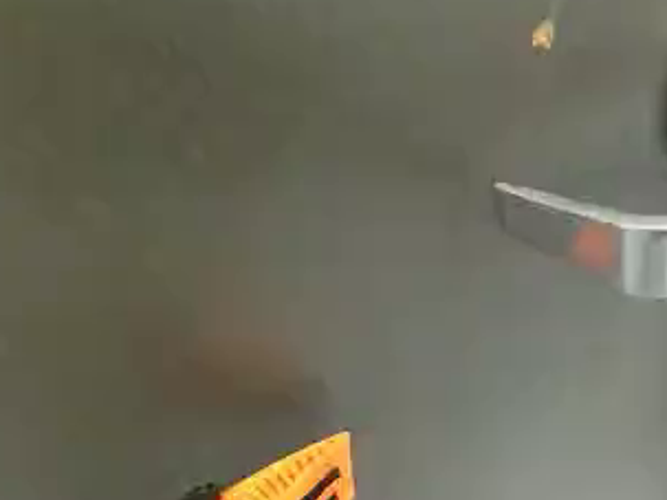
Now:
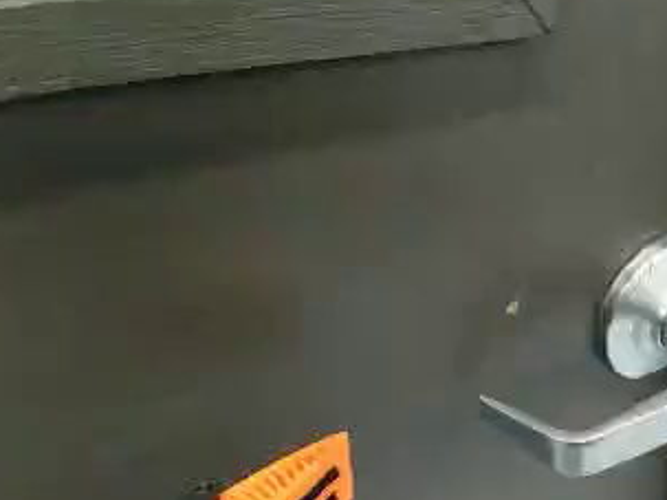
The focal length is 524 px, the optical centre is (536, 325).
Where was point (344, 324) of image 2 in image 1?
[245, 33]
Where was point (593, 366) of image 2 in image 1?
[665, 168]
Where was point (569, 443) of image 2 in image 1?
[646, 232]
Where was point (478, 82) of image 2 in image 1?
out of view
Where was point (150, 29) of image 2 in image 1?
out of view
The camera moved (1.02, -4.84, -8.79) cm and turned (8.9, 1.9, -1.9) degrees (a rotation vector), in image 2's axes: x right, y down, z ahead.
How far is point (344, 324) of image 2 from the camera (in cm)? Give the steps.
Match in image 1: (245, 33)
Lens distortion: small
Without the rotation = (245, 33) rotated by (-8.9, -1.9, 1.9) degrees = (252, 119)
Disparity in y = 119 - 324 = -205 px
Pixels from centre = 119 - 325 = -206 px
Depth = (focal length * move down - pixels from centre * move ahead) / disparity = (524 * (-4.84) - (-206) * (-8.79)) / (-205) = (-2536.16 - 1810.74) / (-205) = -4346.9 / (-205) = 21.2 cm
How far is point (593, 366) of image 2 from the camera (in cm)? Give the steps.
Match in image 1: (665, 168)
Lens distortion: small
Without the rotation = (665, 168) rotated by (-8.9, -1.9, 1.9) degrees = (646, 258)
Disparity in y = 258 - 366 = -108 px
Pixels from centre = 258 - 325 = -67 px
Depth = (focal length * move down - pixels from centre * move ahead) / disparity = (524 * (-4.84) - (-67) * (-8.79)) / (-108) = (-2536.16 - 588.93) / (-108) = -3125.09 / (-108) = 28.9 cm
